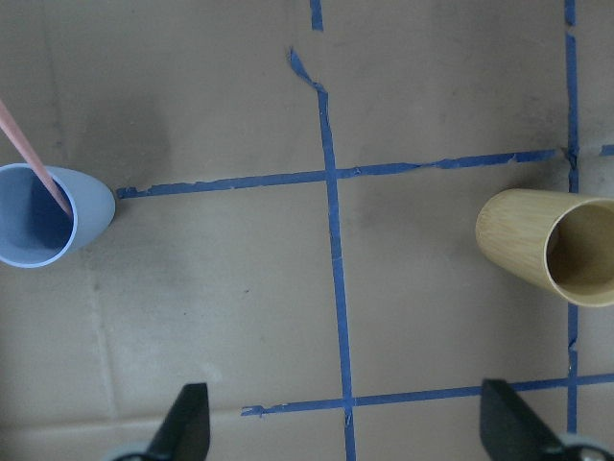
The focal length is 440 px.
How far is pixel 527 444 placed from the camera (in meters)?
0.114

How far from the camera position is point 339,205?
434mm

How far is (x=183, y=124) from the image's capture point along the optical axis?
1.384 ft

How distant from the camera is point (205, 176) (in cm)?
42.9

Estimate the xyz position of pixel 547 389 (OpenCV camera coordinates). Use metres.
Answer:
(0.246, 0.170, 0.464)

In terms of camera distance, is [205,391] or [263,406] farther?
[263,406]

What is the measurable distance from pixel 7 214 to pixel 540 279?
16.59 inches

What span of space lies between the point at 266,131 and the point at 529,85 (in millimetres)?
253

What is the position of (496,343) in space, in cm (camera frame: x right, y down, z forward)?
(18.9, 11.9, 45.5)

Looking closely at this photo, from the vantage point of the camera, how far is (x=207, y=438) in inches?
5.69

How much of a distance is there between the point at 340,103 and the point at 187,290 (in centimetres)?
23.7

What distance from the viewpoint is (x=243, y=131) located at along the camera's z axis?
1.388 ft

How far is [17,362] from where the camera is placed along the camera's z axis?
1.491 ft

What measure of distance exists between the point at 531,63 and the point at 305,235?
0.269 m

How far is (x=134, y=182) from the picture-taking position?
0.429m

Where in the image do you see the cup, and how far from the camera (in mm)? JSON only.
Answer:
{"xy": [42, 216], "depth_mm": 398}

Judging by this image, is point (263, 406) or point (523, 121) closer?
point (523, 121)

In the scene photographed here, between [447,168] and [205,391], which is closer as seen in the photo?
[205,391]
